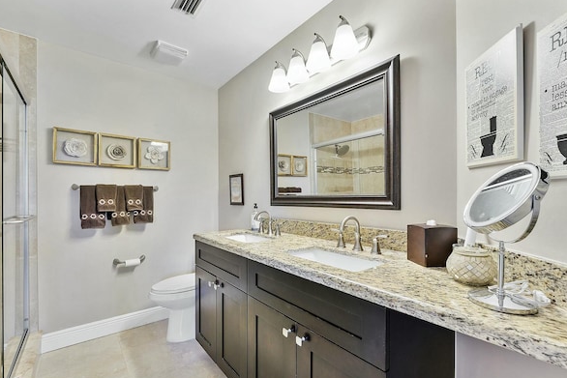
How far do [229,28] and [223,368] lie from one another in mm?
2321

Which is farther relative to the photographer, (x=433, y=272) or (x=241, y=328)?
(x=241, y=328)

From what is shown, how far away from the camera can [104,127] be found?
238 cm

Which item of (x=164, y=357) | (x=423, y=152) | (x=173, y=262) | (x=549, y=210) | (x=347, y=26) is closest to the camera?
(x=549, y=210)

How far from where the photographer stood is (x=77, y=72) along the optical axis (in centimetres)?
227

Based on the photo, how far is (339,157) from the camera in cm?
172

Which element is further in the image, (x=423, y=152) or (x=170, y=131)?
(x=170, y=131)

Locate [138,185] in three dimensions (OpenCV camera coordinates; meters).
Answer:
(-1.33, -0.03, 2.50)

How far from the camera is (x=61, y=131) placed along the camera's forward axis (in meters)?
2.19

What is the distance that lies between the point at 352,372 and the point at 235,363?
0.92 m

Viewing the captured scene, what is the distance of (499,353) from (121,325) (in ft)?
8.88

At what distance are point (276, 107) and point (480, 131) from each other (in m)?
1.54

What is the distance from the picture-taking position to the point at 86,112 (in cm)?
230

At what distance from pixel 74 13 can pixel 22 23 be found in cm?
46

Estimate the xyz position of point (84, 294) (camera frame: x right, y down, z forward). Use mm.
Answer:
(-1669, 888, 2251)

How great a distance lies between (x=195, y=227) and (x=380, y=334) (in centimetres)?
241

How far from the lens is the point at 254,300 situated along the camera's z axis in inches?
53.8

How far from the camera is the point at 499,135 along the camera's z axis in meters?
0.90

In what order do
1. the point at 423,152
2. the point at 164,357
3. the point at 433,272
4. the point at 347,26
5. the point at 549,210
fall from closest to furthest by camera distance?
the point at 549,210, the point at 433,272, the point at 423,152, the point at 347,26, the point at 164,357

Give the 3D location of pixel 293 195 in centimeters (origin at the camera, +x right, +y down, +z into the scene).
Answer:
(8, 5, 206)

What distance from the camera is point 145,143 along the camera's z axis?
2.57 metres

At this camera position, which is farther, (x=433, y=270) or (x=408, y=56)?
(x=408, y=56)

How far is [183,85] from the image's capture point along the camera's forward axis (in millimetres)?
2820
